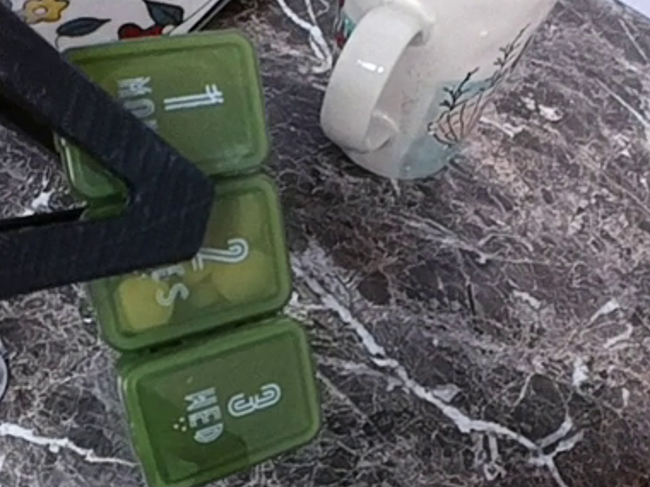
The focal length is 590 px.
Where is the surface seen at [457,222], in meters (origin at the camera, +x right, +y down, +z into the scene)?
(0.069, -0.011, 0.302)

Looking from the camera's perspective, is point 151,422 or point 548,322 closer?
point 151,422

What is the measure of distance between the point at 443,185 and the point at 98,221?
246mm

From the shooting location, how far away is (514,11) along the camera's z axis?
0.192 meters

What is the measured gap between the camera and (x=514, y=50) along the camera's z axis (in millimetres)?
219

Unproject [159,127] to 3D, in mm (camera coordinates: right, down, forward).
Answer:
(-29, -21, 101)

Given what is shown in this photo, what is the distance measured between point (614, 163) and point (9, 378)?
0.361 metres

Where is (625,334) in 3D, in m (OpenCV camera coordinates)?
(0.164, 0.045, 0.288)

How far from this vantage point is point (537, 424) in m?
0.260

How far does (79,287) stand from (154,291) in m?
0.179

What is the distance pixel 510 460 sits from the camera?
0.251 m

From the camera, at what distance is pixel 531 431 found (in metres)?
0.258

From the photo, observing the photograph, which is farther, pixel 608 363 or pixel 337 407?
pixel 608 363

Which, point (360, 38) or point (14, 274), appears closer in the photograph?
point (14, 274)

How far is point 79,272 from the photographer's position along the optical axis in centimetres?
8.6

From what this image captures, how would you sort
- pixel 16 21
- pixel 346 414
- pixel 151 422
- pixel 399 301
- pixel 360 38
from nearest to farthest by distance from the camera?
pixel 16 21, pixel 151 422, pixel 360 38, pixel 346 414, pixel 399 301

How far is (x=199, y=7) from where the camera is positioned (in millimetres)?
327

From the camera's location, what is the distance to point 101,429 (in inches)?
9.17

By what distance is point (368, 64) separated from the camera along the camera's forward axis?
18.4 cm

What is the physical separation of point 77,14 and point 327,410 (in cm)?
27.8

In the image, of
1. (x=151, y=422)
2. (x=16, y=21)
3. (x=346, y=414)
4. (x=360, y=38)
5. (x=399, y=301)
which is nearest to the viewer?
(x=16, y=21)

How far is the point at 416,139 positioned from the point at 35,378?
0.682 feet

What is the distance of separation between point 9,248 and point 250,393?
55 mm
